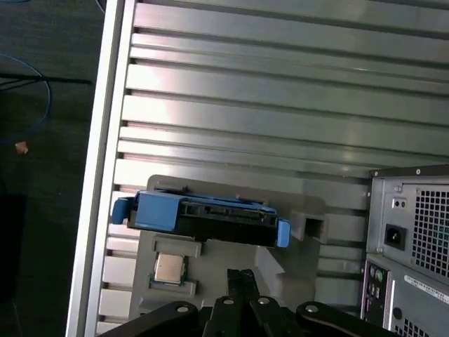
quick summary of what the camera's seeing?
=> A black gripper at the bottom edge points at a grey fixture holding a blue and black part, on a metal table with grey electronics housings at the right.
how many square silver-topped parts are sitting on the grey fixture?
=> There is one.
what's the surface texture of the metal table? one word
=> Ribbed
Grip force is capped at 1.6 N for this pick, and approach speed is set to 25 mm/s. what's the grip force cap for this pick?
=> 1.6 N
For a two-finger grasp, how wide is the chip @ [169, 267]?
=> about 1.3 inches
